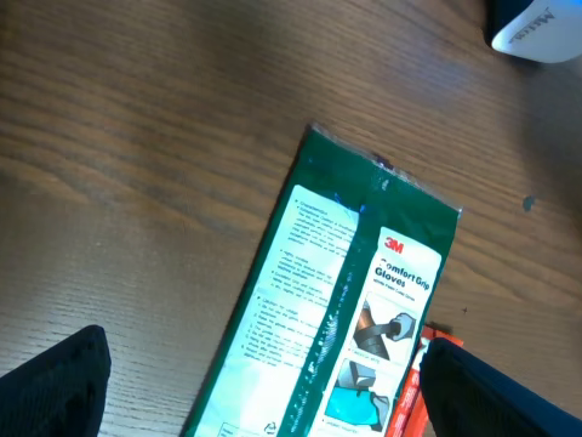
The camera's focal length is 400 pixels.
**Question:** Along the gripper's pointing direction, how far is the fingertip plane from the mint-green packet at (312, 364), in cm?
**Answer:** Around 11.8 cm to go.

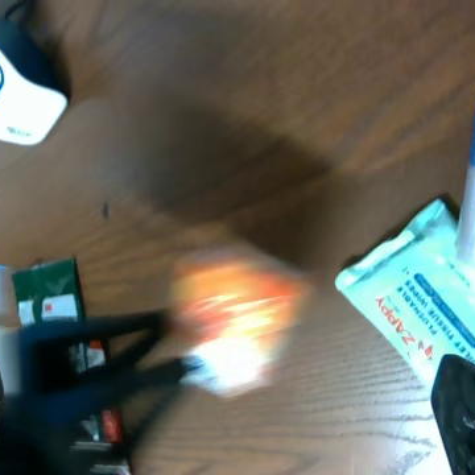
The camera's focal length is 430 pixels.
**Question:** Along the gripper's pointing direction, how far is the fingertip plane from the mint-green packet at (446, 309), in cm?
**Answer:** Around 13.2 cm to go.

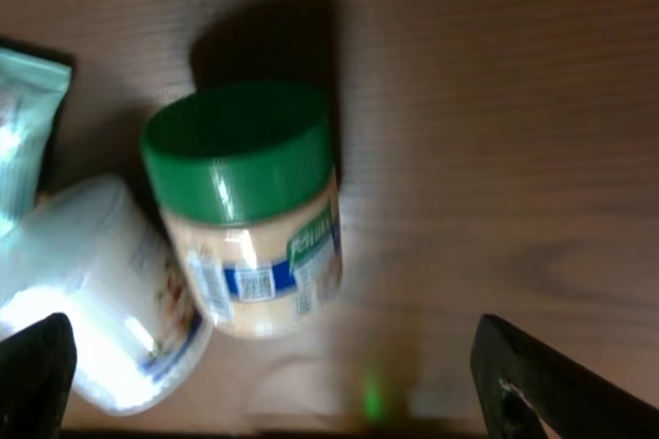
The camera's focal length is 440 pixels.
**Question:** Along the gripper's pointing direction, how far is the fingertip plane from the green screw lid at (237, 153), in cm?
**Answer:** Around 5.4 cm to go.

